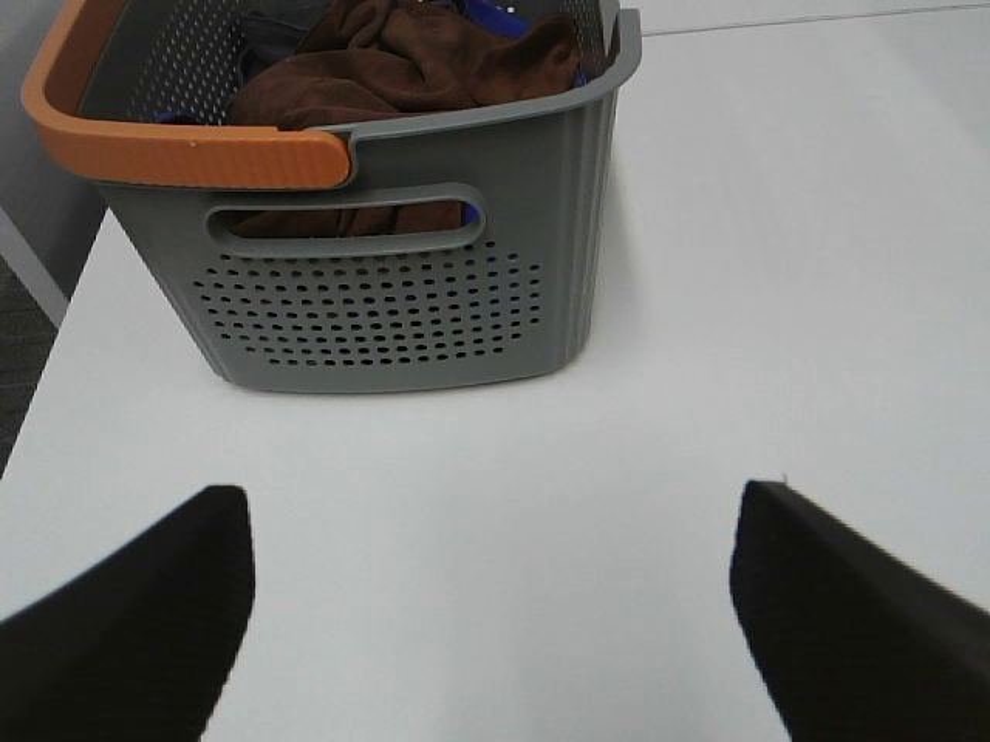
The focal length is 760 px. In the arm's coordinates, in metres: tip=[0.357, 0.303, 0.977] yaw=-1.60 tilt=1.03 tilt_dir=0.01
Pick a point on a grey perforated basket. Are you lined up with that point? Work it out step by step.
Grey perforated basket: pixel (387, 302)
Spot straight below the gripper: below the picture
Gap right in the picture ~ -0.059 m
Gap up in the picture ~ 0.197 m
Picture right, in the arm's axes = (cos(yaw), sin(yaw)) = (cos(-1.60), sin(-1.60)) = (-0.029, -1.000)
Picture up, in the arm's axes = (-sin(yaw), cos(yaw)) = (1.000, -0.029)
Move = gap right * picture right + gap up * picture up = -0.059 * (-0.029, -1.000) + 0.197 * (1.000, -0.029) = (0.199, 0.053) m
New position = tip + move = (0.357, 0.303) + (0.199, 0.053) = (0.556, 0.356) m
Distance to move = sqrt(0.199**2 + 0.053**2) = 0.206 m
Lined up (within 0.02 m)? 0.206 >= 0.02, so no
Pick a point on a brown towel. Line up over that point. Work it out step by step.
Brown towel: pixel (407, 64)
Spot straight below the gripper: below the picture
Gap right in the picture ~ -0.060 m
Gap up in the picture ~ 0.389 m
Picture right, in the arm's axes = (cos(yaw), sin(yaw)) = (cos(-1.60), sin(-1.60)) = (-0.029, -1.000)
Picture up, in the arm's axes = (-sin(yaw), cos(yaw)) = (1.000, -0.029)
Move = gap right * picture right + gap up * picture up = -0.060 * (-0.029, -1.000) + 0.389 * (1.000, -0.029) = (0.391, 0.049) m
New position = tip + move = (0.357, 0.303) + (0.391, 0.049) = (0.748, 0.352) m
Distance to move = sqrt(0.391**2 + 0.049**2) = 0.394 m
Lined up to begin with (within 0.02 m)? 0.394 >= 0.02, so no
